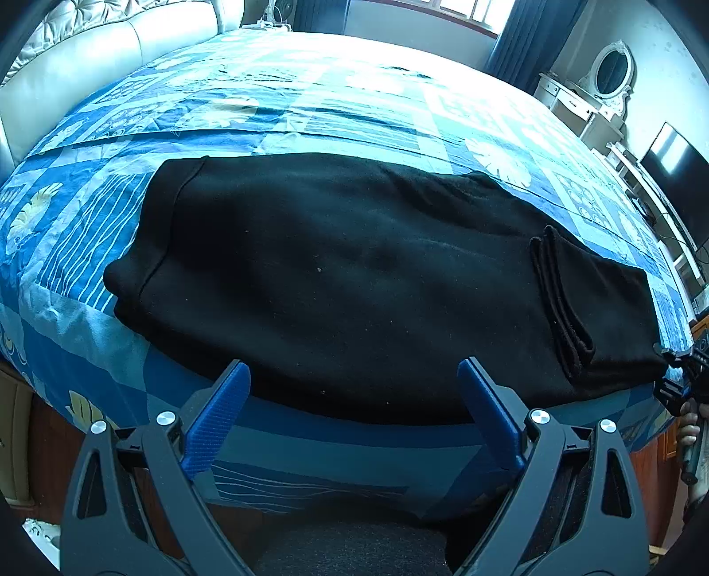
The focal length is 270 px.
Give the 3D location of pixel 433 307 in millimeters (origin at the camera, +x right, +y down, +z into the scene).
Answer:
(47, 12, 157)

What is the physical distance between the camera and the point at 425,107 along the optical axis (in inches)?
16.49

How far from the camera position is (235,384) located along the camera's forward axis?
95 millimetres

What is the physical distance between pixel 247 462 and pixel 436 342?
143 millimetres

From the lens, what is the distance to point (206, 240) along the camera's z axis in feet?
0.50

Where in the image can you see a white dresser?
(576,106)

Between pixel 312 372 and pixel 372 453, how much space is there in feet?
0.22

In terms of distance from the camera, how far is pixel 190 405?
0.07 metres

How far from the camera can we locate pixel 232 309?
0.14 meters

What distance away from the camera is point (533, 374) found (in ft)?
0.48

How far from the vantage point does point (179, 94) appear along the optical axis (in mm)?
353

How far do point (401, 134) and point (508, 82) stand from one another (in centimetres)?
309.3

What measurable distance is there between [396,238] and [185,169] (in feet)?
0.60

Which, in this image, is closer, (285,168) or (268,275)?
(268,275)

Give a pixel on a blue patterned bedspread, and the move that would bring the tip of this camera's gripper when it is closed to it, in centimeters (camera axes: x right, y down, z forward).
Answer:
(310, 110), offset (-6.3, -28.9, 20.0)

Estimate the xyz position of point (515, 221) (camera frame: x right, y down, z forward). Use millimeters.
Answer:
(164, -67, 238)

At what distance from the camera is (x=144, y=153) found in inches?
9.46

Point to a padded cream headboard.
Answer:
[89, 58]

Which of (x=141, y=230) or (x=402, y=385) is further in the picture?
(x=141, y=230)

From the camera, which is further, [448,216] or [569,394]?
[448,216]
